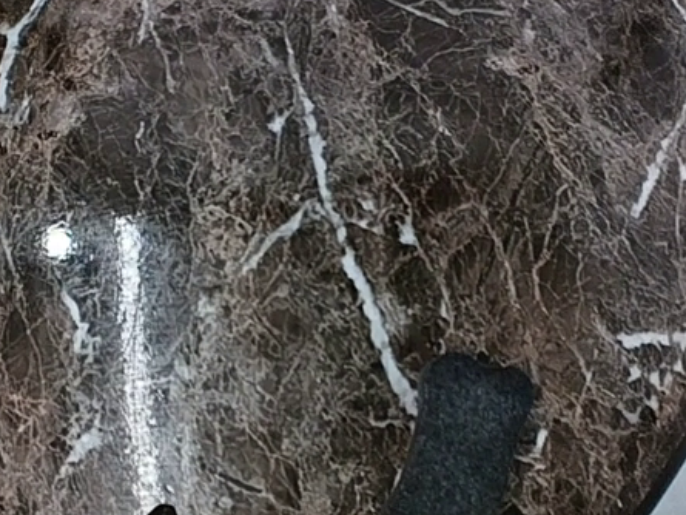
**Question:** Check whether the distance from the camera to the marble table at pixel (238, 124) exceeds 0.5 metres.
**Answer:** no

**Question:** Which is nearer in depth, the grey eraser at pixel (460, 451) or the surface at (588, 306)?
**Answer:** The grey eraser at pixel (460, 451) is nearer the lens.

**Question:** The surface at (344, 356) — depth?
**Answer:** That's 19.1 centimetres.

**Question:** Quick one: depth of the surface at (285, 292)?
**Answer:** Estimated at 19.7 centimetres.

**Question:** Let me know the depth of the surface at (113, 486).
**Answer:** 17.7 centimetres.

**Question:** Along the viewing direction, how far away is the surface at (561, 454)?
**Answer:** Estimated at 18.0 centimetres.

